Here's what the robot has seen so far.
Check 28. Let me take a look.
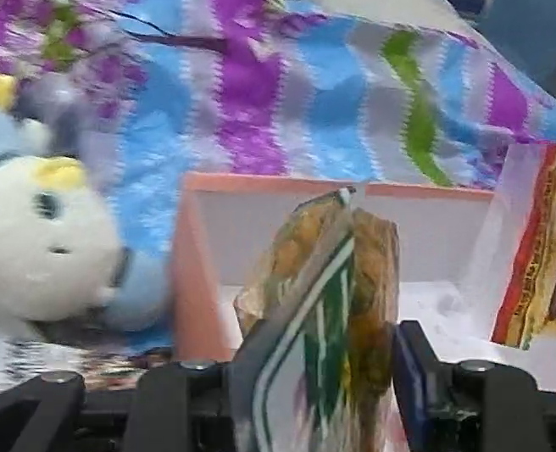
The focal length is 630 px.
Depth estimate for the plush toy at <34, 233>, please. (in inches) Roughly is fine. 16 inches.
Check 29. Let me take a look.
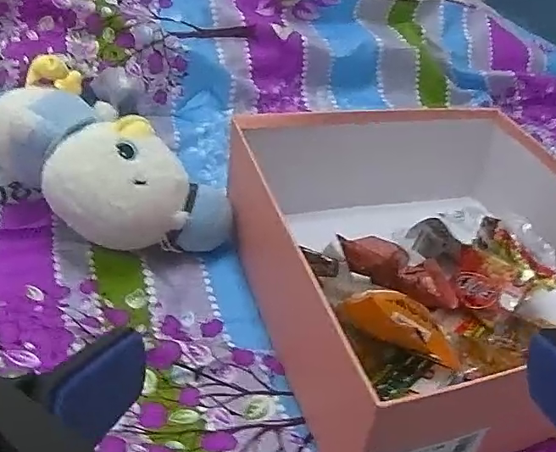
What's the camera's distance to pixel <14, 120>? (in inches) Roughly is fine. 22 inches.
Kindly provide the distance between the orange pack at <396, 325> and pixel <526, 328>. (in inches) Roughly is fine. 6 inches.
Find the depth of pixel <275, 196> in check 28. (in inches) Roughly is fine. 20 inches.
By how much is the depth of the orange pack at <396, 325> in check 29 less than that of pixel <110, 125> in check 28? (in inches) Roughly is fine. 8 inches.
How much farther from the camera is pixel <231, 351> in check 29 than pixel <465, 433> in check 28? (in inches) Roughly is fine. 15 inches.
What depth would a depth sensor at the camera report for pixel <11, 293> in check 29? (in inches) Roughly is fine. 21 inches.
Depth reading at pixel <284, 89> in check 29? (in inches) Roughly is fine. 34 inches.
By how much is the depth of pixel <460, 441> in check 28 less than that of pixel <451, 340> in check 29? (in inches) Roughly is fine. 17 inches.
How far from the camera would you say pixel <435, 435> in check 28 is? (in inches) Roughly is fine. 4 inches.
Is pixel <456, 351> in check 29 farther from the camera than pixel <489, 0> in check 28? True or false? False.
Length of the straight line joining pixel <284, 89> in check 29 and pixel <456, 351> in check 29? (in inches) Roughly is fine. 19 inches.
